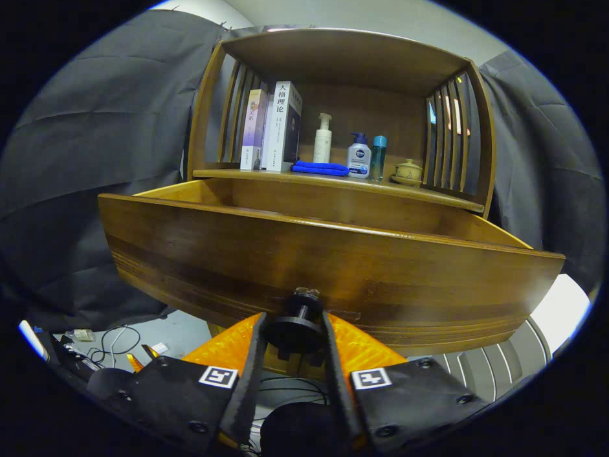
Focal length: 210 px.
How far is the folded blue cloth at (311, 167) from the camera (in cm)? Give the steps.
True size ≈ 13.1 cm
Edges: (292, 165), (348, 171)
Apparent size = √((348 - 292)² + (171 - 165)²) = 56 px
Depth = focal length · true size / apparent size = 210 · 13.1 / 56 = 49.1 cm
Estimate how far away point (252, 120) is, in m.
0.411
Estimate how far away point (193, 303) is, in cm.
18.5
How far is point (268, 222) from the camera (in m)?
0.135
